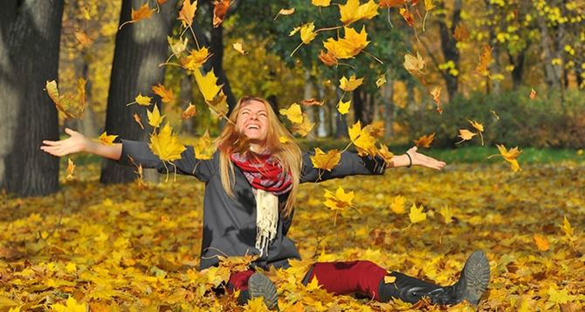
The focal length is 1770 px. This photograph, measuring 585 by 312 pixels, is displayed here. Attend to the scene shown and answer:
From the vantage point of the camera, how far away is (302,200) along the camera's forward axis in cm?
2139

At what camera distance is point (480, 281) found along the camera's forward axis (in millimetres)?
8367

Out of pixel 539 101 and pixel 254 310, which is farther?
pixel 539 101

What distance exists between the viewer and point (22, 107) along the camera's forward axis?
21.1 metres

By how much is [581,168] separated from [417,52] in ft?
73.2

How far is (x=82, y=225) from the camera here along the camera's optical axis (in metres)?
15.7

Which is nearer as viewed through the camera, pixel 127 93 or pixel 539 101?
pixel 127 93

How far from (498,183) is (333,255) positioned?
41.0ft

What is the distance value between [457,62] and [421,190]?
36.1 m

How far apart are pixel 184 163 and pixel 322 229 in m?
6.90

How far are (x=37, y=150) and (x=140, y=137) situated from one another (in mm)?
2274

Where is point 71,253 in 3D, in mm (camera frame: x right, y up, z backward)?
(-1589, -696, -12711)

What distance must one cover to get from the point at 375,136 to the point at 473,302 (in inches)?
36.3

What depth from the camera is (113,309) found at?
8.15 meters

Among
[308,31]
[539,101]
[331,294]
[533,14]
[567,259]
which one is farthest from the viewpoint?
[539,101]

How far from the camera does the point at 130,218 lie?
17453mm

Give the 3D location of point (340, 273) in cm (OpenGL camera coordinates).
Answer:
(25, -63, -945)

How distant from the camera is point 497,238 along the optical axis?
47.9 feet

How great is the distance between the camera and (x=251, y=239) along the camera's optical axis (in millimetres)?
9578

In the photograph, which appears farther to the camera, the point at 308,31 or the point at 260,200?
the point at 260,200

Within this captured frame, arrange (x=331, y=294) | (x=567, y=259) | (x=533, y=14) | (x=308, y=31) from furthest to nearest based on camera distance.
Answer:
(x=533, y=14)
(x=567, y=259)
(x=331, y=294)
(x=308, y=31)

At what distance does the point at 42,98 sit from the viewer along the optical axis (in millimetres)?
21359

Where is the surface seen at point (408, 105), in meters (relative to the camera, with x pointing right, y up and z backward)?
(3.40, 1.49, -52.09)
